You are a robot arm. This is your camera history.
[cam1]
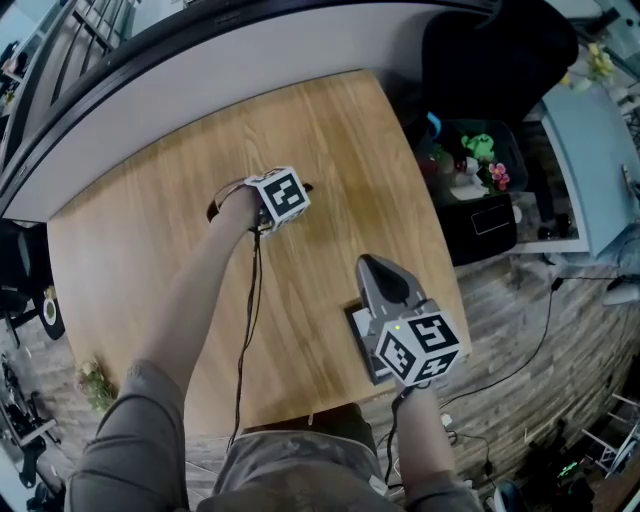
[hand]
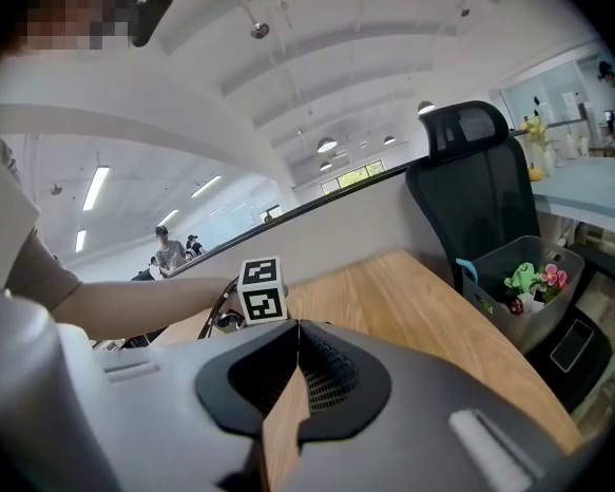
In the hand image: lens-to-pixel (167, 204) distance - 5.09 m
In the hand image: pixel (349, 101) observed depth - 4.04 m
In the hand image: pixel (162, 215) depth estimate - 5.19 m
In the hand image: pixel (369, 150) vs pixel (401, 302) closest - pixel (401, 302)
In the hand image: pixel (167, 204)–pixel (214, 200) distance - 2.30 m
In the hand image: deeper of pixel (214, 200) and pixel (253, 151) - pixel (214, 200)
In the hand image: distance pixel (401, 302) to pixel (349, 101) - 6.16 m
